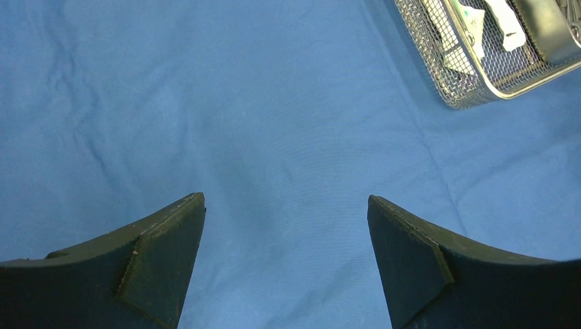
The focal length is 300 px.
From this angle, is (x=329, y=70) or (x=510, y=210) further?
(x=510, y=210)

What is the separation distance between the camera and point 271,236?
0.281 meters

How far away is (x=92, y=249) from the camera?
0.262ft

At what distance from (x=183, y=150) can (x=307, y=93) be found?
137 millimetres

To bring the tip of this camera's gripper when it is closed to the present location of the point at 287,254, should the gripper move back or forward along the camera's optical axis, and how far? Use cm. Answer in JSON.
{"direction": "forward", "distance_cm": 13.2}

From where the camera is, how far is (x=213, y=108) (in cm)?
28.6

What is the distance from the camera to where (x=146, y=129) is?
10.58 inches

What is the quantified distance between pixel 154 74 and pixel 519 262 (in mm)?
299

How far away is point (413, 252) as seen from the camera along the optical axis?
9.6 centimetres

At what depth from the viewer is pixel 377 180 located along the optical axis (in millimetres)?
316

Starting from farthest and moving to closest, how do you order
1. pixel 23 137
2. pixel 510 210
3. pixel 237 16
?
1. pixel 510 210
2. pixel 237 16
3. pixel 23 137

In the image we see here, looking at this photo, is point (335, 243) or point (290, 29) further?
point (290, 29)

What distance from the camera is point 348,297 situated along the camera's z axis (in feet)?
0.948

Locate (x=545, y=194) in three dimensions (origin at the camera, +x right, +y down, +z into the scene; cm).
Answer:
(32.0, 3.5, 36.8)

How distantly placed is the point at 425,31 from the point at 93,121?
0.358m

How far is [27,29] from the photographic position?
0.847ft

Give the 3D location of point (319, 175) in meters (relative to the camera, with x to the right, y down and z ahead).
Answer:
(0.030, 0.009, 0.302)

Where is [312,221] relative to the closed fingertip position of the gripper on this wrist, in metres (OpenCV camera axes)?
(0.025, 0.037, 0.143)

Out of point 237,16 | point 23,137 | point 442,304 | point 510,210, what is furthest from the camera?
point 510,210

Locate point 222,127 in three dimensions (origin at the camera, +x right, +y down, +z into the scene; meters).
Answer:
(-0.065, -0.037, 0.285)

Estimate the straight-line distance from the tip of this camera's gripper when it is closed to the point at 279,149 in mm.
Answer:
151

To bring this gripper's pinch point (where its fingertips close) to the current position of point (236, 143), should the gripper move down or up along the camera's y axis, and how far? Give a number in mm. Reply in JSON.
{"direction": "up", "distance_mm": 40}

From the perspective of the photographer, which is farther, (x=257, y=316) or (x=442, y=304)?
(x=257, y=316)

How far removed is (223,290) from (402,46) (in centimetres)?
33.1

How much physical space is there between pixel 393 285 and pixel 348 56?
27.7 centimetres

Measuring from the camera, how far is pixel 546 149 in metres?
0.379

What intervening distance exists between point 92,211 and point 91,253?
0.690ft
